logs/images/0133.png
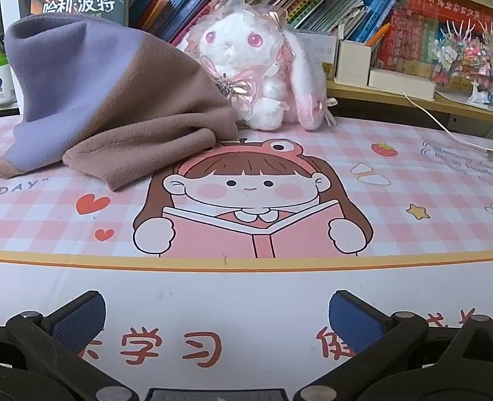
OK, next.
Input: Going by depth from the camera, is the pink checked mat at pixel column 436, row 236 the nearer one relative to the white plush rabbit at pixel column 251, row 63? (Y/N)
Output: Y
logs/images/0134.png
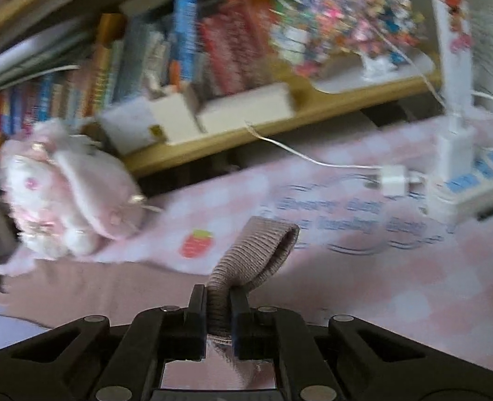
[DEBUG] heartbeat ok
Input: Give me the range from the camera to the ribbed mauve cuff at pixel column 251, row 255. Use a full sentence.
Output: The ribbed mauve cuff at pixel column 251, row 255 has a depth from the camera of 152 millimetres.
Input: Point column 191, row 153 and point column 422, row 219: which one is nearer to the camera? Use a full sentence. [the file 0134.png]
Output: Between point column 191, row 153 and point column 422, row 219, the lens is nearest to point column 422, row 219.
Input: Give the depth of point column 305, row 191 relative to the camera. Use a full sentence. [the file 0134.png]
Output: The depth at point column 305, row 191 is 386 millimetres.
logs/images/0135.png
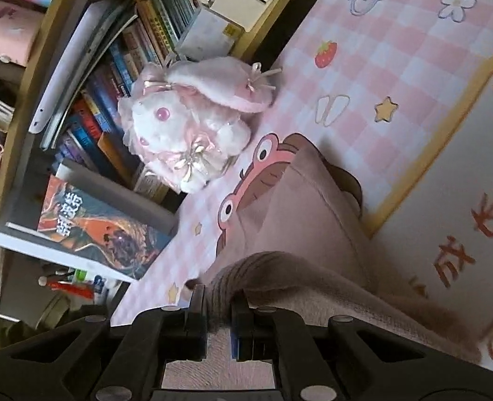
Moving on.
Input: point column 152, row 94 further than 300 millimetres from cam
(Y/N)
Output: Y
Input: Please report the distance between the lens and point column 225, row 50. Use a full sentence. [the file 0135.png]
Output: The estimated depth of point column 225, row 50 from the camera is 526 millimetres.
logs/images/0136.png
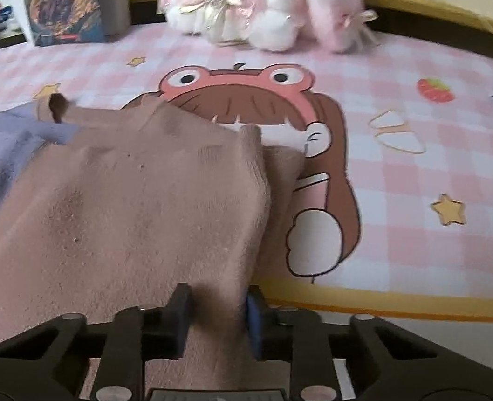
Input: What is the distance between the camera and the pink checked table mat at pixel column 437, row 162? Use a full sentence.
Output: In this image, the depth of the pink checked table mat at pixel column 437, row 162 is roughly 227 millimetres.
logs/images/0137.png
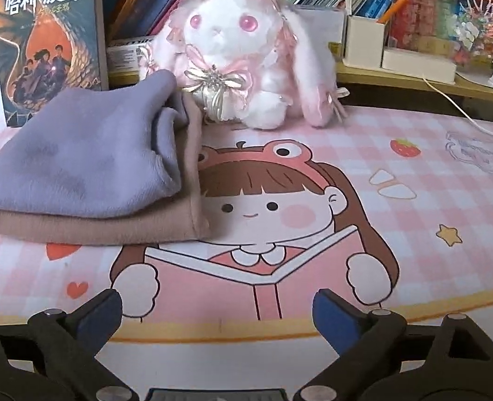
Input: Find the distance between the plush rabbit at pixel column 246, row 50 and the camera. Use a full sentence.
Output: From the viewpoint of this photo, the plush rabbit at pixel column 246, row 50 is 341 millimetres away.
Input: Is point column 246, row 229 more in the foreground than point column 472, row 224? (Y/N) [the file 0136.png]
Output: Y
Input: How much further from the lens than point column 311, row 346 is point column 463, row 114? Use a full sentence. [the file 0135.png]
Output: The camera's distance to point column 463, row 114 is greater than its distance to point column 311, row 346 by 138 millimetres.
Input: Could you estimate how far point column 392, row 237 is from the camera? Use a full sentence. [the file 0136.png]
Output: The z-distance from the camera to point column 392, row 237 is 194 millimetres.
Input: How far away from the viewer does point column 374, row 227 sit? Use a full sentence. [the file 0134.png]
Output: Seen from the camera, point column 374, row 227 lies at a depth of 317 millimetres.
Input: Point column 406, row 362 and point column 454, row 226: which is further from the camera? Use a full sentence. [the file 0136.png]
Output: Of the two, point column 406, row 362 and point column 454, row 226, the farther is point column 454, row 226.
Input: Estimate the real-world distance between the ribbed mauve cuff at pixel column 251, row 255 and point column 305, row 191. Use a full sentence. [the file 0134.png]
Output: The estimated distance from point column 305, row 191 to the ribbed mauve cuff at pixel column 251, row 255 is 246 millimetres.
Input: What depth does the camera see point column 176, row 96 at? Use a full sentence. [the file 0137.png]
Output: Point column 176, row 96 appears at a camera distance of 341 millimetres.
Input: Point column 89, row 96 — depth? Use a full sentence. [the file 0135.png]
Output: Point column 89, row 96 sits 542 millimetres from the camera.
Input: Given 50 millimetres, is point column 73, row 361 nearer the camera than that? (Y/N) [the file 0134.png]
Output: N
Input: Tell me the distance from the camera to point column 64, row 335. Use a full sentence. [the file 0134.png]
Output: From the lens, point column 64, row 335 is about 75 millimetres away.
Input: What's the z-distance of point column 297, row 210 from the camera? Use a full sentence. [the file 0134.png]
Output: Point column 297, row 210 sits 368 millimetres from the camera.
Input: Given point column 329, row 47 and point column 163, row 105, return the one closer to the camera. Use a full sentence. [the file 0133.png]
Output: For point column 329, row 47 versus point column 163, row 105, closer to the camera is point column 163, row 105.
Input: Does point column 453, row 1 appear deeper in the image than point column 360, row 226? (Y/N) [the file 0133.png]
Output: Y
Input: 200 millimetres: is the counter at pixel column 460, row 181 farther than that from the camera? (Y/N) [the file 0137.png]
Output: Y
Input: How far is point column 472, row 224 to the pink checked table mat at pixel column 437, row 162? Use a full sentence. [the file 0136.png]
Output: The segment joining point column 472, row 224 and the pink checked table mat at pixel column 437, row 162 has a length of 55 millimetres.
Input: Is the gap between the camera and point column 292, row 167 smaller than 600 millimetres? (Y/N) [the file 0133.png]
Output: Y
